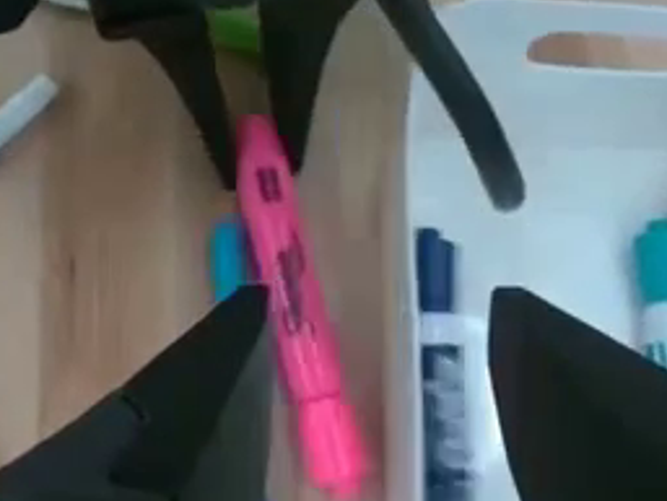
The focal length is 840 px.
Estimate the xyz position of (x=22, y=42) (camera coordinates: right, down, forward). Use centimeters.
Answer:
(-11.1, -7.3, 28.7)

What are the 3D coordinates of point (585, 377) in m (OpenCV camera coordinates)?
(0.023, 0.012, 0.080)

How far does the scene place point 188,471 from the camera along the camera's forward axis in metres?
0.06

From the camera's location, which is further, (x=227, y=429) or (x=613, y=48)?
(x=613, y=48)

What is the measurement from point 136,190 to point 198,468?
0.22 meters

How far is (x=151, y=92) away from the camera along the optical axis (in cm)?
28.8

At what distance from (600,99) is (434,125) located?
0.178ft

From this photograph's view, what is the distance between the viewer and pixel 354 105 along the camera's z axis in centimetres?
29.7

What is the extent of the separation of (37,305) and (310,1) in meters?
0.13

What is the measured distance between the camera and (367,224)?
0.28 m

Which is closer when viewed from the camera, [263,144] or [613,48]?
[263,144]

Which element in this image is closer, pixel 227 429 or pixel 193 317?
pixel 227 429

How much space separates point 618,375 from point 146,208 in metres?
0.22

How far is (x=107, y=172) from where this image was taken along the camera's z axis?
278mm

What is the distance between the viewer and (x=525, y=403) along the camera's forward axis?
0.307ft

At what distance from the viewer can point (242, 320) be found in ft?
0.31

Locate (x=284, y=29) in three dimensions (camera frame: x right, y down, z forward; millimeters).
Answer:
(-15, -65, 241)

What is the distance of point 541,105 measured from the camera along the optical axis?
0.885ft

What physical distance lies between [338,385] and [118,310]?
73mm

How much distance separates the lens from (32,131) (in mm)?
279

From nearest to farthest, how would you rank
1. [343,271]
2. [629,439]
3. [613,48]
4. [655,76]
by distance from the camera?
[629,439], [655,76], [343,271], [613,48]

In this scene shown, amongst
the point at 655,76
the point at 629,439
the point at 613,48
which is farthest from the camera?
the point at 613,48

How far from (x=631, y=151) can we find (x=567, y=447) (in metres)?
0.23
